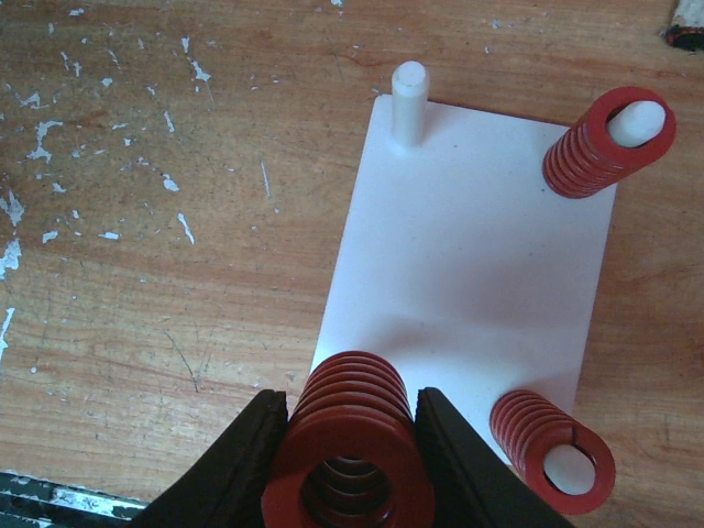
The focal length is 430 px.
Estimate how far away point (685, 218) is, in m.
0.206
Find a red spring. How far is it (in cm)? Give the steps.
Pixel: (585, 162)
Opposite edges: (586, 112), (627, 174)
Span in the image = √((627 − 586)² + (174 − 112)²) = 74 px
Actual span ≈ 2.7 cm
Depth = focal length × actual span ÷ span in the image = 430 × 2.7 ÷ 74 = 15.7 cm
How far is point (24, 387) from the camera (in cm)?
23.6
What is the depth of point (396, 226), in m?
0.206
